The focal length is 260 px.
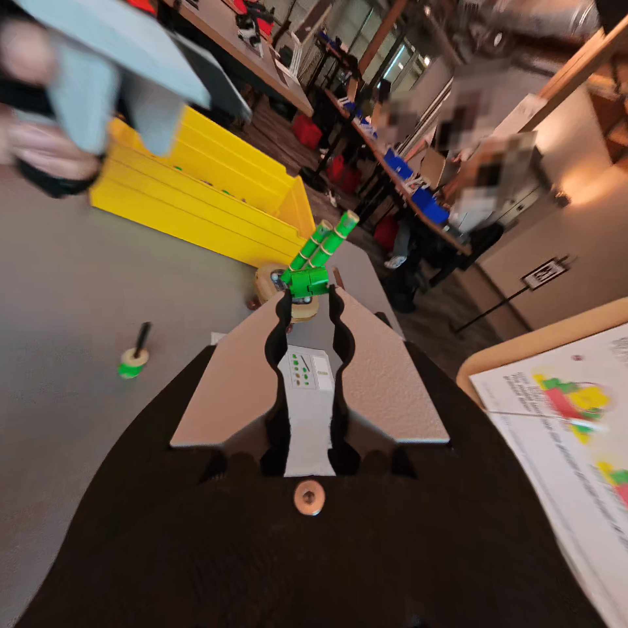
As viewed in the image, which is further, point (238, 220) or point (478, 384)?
point (238, 220)

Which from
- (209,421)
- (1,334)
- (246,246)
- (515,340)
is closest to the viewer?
(209,421)

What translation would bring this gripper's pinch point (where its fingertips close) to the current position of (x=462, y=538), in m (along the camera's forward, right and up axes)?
(-0.108, 0.027, -0.051)

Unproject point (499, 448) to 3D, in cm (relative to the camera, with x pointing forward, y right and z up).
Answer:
(6.2, 4.4, -3.2)

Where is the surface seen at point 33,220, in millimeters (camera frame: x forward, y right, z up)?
(274, -292, 97)

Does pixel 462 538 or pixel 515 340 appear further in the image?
pixel 515 340

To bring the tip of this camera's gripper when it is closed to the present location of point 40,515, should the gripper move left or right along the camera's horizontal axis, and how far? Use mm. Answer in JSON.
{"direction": "left", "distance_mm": 170}

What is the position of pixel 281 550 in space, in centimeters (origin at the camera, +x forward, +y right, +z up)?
(4.4, -0.5, -3.9)

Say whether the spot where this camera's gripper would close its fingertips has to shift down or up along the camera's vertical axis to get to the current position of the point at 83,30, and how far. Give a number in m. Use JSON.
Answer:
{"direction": "up", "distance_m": 0.087}

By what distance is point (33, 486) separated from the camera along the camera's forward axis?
17.1 cm

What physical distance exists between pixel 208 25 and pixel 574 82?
3257mm

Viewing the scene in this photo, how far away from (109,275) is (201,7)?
1739 millimetres

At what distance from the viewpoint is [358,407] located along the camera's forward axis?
2.82 inches

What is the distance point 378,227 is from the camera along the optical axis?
3.309 meters

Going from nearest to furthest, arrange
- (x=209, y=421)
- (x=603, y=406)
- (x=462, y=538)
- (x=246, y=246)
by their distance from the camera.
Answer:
(x=462, y=538)
(x=209, y=421)
(x=603, y=406)
(x=246, y=246)

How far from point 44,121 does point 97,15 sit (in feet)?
0.304

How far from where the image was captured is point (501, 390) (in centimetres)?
29.8

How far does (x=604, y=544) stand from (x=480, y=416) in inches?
11.41

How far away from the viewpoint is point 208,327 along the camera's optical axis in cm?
31.9

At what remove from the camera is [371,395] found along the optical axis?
75mm

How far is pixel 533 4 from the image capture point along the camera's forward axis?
3114 millimetres

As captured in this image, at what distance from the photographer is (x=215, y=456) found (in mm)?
62

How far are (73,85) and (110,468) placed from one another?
0.152m

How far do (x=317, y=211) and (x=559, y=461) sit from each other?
2.804 m

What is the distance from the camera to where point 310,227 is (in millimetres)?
427

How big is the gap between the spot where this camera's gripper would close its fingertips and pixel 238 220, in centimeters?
26.0
